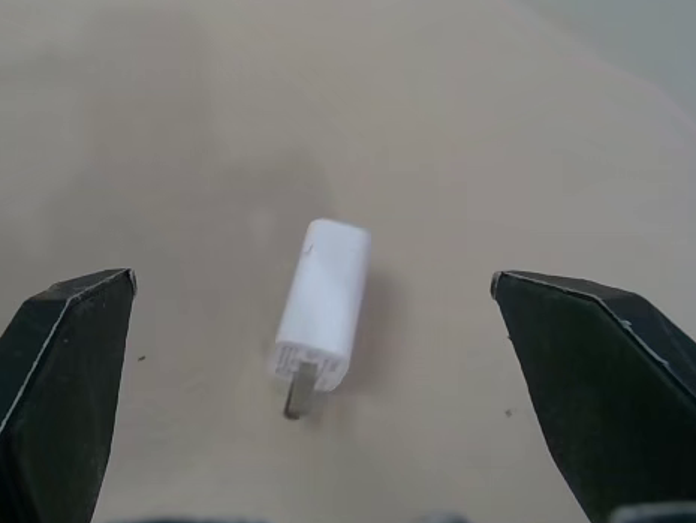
- Width of the white charger at pixel (310,355) please. Report lengths in mm. Format: JSON
- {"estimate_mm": 22}
- Compute the real length of the white charger at pixel (310,355). Report lengths in mm. Format: JSON
- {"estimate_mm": 64}
- Need depth of the white charger at pixel (310,355) from the camera. Report lengths in mm. Format: JSON
- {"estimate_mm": 173}
